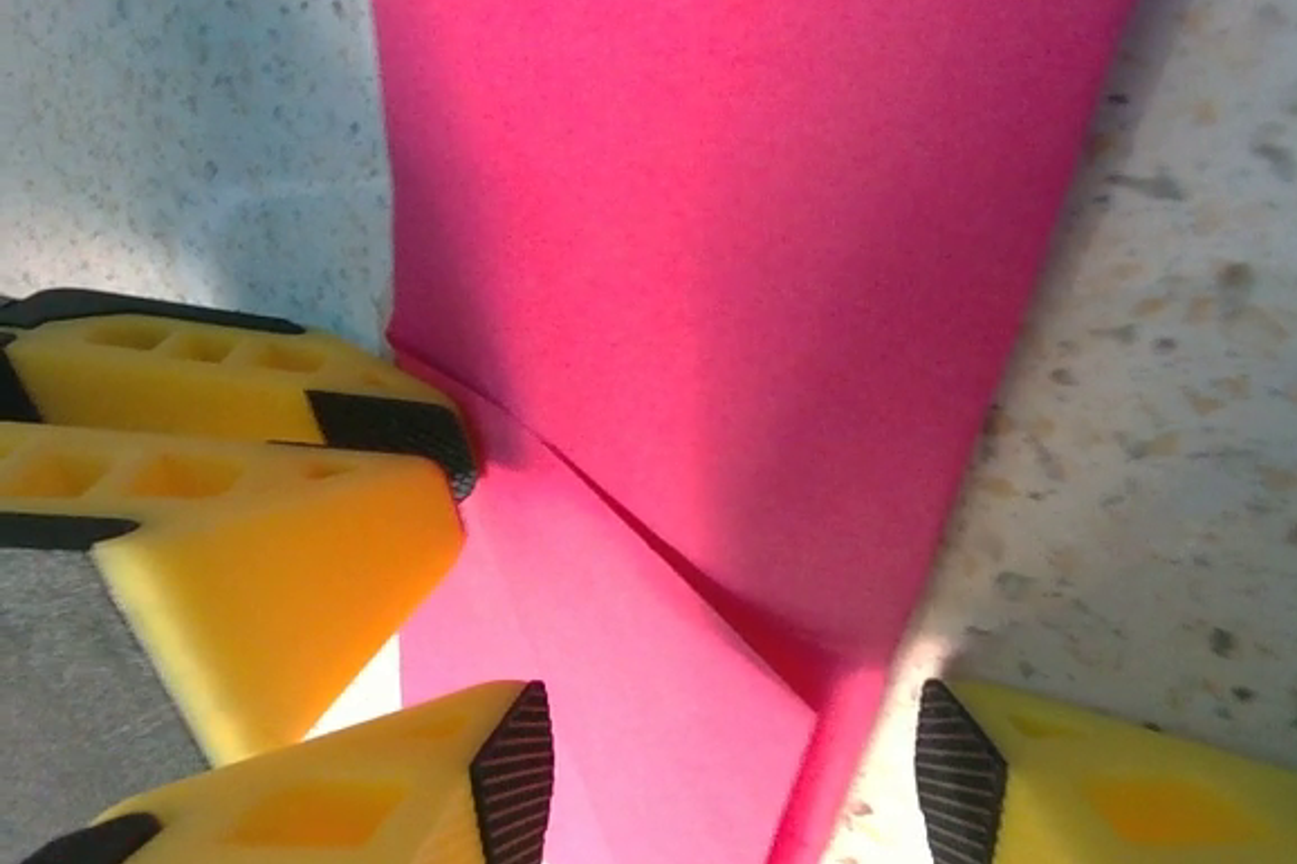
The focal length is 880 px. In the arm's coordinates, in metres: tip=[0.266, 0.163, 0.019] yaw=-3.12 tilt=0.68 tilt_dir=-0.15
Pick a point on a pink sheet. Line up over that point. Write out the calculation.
Pink sheet: pixel (734, 113)
Going straight down, the gripper lands at: (809, 658)
Error right in the picture ≈ -0.010 m
Error up in the picture ≈ 0.061 m
Picture right, in the arm's axes = (cos(yaw), sin(yaw)) = (cos(-3.12), sin(-3.12)) = (-1.000, -0.022)
Picture up, in the arm's axes = (-sin(yaw), cos(yaw)) = (0.022, -1.000)
Move = error right * picture right + error up * picture up = -0.010 * (-1.000, -0.022) + 0.061 * (0.022, -1.000) = (0.011, -0.061) m
Target = tip + move = (0.266, 0.163) + (0.011, -0.061) = (0.277, 0.102) m
Length of the move = sqrt(0.011^2 + (-0.061)^2) = 0.062 m
Lined up before the move (within 0.02 m)? 0.062 >= 0.02, so no
